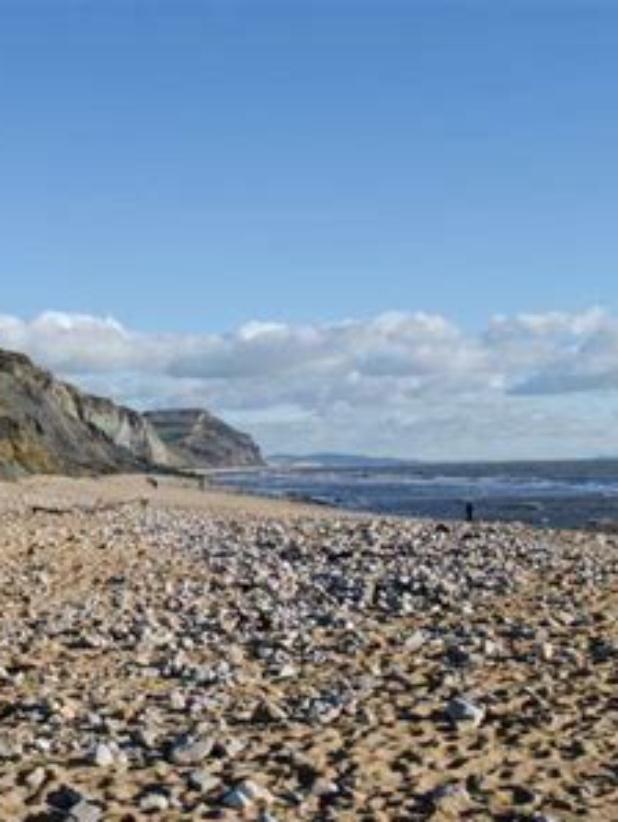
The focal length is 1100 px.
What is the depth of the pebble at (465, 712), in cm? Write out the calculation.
Endpoints: (445, 713), (485, 713)
Physical size ≈ 37.9 cm
Apparent size = 485 - 445 = 40 px
Depth = focal length * physical size / apparent size = 1100 * 37.9 / 40 = 1042.2 cm
